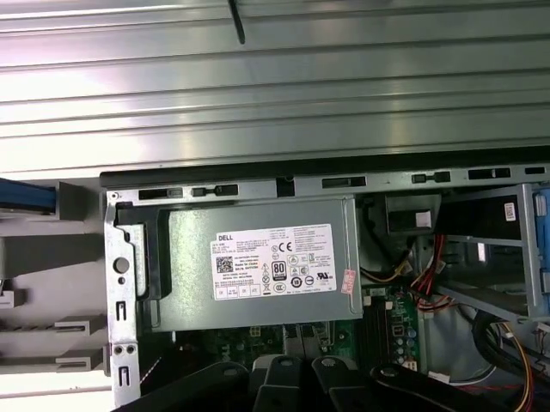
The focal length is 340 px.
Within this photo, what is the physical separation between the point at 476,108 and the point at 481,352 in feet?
0.86

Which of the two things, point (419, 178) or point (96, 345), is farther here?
point (96, 345)

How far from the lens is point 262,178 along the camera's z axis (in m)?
0.21

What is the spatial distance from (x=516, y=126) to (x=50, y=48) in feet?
1.76

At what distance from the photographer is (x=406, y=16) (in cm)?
38.6

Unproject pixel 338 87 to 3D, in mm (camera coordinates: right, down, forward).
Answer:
(71, -140, 383)

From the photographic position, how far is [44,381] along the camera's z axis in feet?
1.20

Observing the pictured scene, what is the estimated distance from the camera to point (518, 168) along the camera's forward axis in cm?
20.9

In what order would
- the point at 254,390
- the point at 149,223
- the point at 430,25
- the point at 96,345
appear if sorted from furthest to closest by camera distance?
the point at 430,25 → the point at 96,345 → the point at 149,223 → the point at 254,390

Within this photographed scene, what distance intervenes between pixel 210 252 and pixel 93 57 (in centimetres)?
30.8

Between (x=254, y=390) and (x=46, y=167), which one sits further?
(x=46, y=167)

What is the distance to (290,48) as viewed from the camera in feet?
1.26

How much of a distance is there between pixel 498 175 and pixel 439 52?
0.795ft

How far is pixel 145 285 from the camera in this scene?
20.1cm

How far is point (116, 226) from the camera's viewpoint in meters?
0.20

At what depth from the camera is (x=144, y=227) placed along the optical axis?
20.3 cm

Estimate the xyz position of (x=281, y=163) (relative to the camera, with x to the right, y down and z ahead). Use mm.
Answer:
(4, -29, 209)

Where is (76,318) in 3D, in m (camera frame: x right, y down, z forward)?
(-0.209, 0.113, 0.354)

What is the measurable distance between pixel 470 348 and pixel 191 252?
1.086ft

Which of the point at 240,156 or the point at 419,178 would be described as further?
the point at 240,156

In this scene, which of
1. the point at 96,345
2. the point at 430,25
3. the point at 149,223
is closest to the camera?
the point at 149,223

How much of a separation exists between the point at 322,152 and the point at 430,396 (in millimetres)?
309

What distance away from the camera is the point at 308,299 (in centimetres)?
21.4
